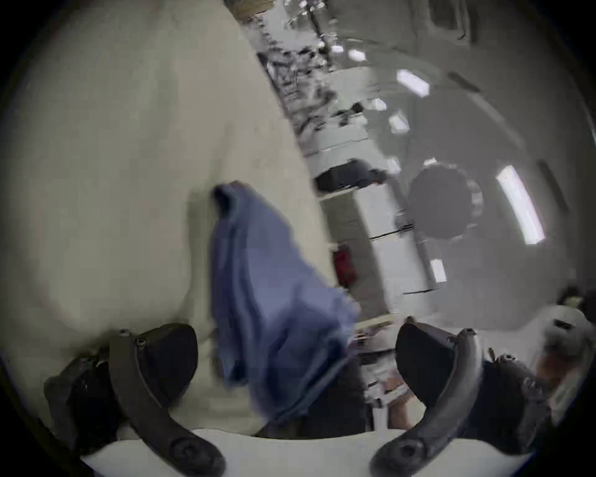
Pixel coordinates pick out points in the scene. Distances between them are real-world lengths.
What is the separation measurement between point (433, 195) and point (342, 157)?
212.5 cm

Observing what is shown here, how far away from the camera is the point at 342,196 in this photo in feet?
5.13

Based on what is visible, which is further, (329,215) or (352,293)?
(329,215)

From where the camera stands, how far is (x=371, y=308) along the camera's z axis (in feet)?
3.73

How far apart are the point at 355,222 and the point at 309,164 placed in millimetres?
2337

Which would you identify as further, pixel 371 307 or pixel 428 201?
pixel 428 201

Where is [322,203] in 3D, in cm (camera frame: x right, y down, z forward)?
(22.2, -32.0, 158.3)

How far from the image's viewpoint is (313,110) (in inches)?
87.69

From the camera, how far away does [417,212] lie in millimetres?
1568

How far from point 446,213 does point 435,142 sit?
5.78 m

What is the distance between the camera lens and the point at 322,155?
3302mm

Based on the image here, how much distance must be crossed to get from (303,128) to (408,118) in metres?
6.58

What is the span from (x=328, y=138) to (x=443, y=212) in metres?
2.95

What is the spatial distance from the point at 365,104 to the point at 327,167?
1829 mm

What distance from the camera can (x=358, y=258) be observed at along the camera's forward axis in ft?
4.29

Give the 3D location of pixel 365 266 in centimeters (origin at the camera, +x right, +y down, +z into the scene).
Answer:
(50.9, 21.0, 126.9)

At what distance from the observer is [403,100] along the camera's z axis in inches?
194.93

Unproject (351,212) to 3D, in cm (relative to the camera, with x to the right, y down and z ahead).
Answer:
(46.3, -22.8, 147.3)

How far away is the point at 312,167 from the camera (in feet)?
10.68

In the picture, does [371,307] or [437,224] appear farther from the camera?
[437,224]

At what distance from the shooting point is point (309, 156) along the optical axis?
3405 mm
